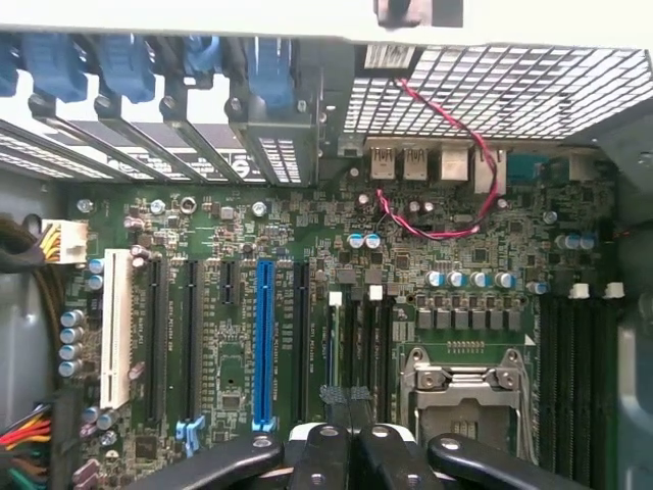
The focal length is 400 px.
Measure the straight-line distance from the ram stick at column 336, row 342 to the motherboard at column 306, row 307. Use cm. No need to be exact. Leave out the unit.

3

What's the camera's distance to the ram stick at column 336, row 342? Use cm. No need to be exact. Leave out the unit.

21

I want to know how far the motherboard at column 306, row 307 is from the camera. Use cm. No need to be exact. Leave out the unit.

23

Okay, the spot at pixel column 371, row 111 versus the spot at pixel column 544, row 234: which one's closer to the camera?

spot at pixel column 371, row 111

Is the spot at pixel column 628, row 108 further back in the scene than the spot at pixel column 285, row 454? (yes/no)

yes

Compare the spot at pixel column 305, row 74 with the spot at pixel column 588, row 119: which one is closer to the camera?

spot at pixel column 305, row 74

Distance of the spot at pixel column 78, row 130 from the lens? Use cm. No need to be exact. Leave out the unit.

14

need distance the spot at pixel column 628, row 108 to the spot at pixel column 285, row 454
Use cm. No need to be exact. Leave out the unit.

18

